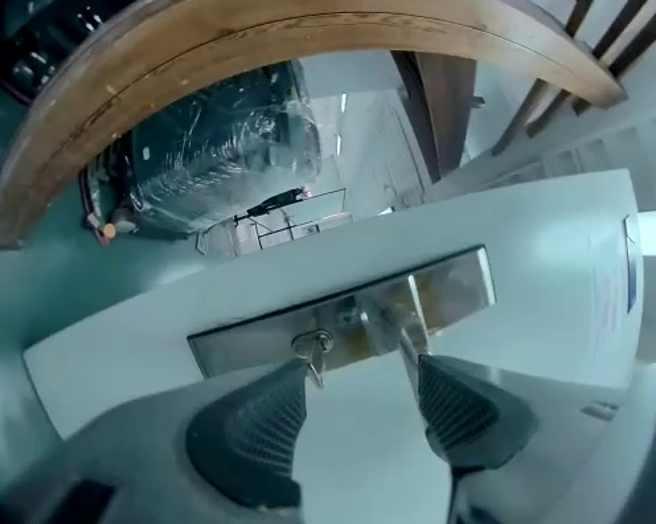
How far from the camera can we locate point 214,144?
23.71 inches

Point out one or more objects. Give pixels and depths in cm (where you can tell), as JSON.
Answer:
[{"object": "metal lock plate", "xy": [340, 314], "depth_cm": 17.1}, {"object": "key", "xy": [314, 353]}, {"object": "white door", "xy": [527, 273], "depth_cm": 17.8}]

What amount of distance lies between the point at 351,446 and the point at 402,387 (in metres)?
0.099

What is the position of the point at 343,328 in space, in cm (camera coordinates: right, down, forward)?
(1.3, 6.0, 17.2)

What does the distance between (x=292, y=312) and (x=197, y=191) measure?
0.799m

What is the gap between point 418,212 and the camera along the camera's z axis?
178 millimetres

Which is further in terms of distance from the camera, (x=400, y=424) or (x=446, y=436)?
(x=400, y=424)

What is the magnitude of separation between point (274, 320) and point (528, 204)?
0.328 metres

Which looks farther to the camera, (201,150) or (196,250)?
(196,250)

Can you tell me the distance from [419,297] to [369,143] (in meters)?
4.321

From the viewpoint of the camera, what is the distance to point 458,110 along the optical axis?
6.581 feet

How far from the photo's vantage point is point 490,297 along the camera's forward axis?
0.176 metres

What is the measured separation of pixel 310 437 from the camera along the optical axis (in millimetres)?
181

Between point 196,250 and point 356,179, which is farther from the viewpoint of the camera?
point 356,179

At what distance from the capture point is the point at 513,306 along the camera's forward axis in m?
0.179

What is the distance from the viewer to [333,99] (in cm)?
321.4

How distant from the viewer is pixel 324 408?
18.1 cm

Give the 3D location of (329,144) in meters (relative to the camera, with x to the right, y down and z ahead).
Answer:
(-0.009, -2.391, 3.765)
